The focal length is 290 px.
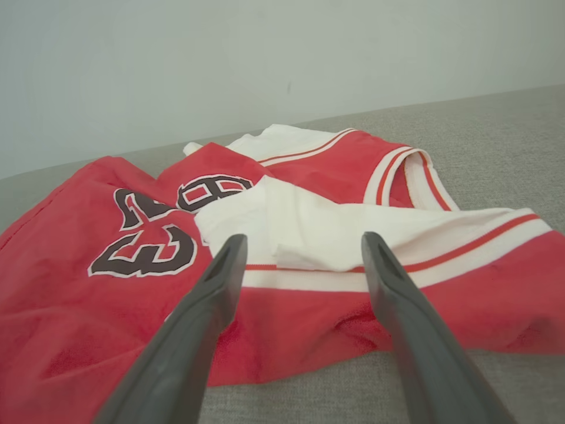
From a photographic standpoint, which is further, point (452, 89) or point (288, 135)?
point (452, 89)

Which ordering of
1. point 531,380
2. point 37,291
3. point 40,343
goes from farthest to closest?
point 37,291 → point 40,343 → point 531,380

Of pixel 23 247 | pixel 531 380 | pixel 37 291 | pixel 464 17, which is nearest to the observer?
pixel 531 380

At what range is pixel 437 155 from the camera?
0.22m

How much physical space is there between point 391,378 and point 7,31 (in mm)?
773

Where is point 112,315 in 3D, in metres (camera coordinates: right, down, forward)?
(-0.098, 0.060, 0.172)

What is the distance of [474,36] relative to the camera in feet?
1.36

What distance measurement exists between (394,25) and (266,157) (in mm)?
329

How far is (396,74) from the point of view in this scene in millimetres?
469

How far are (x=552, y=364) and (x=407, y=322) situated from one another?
9.2cm

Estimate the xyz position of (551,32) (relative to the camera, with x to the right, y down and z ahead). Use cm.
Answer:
(39.7, -27.0, 39.0)

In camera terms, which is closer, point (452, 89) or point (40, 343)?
point (40, 343)

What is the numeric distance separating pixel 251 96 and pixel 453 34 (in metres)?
0.34

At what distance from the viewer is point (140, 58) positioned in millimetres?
532

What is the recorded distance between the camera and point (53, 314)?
0.16 meters

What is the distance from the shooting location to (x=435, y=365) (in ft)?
0.19

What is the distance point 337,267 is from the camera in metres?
0.14

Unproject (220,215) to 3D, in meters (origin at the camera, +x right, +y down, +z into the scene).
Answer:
(-0.039, 0.003, 0.192)

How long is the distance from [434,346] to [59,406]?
0.528 ft

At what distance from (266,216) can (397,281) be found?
0.340ft

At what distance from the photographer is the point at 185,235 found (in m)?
0.20

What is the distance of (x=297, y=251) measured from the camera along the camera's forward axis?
0.483 ft

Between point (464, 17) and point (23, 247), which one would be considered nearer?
point (23, 247)
